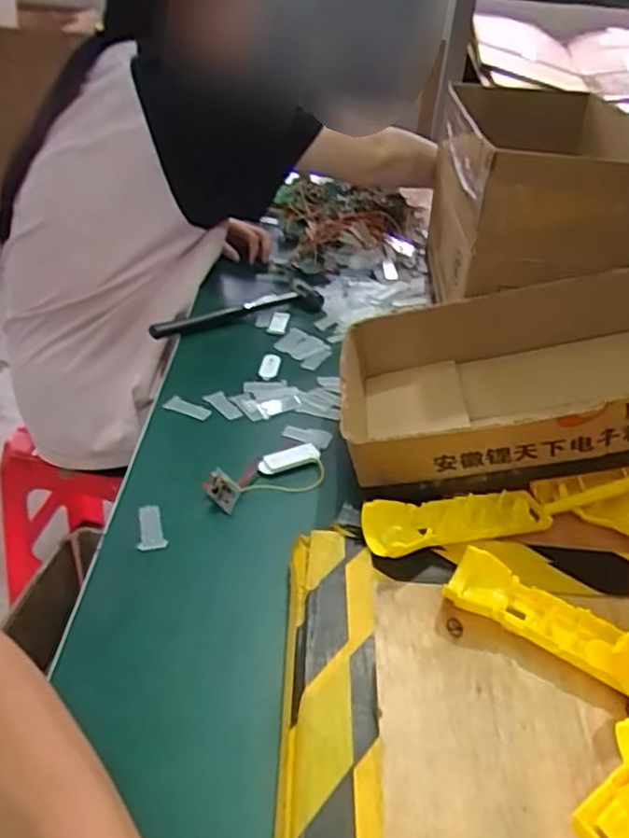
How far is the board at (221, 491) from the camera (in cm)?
58.1
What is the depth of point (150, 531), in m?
0.553
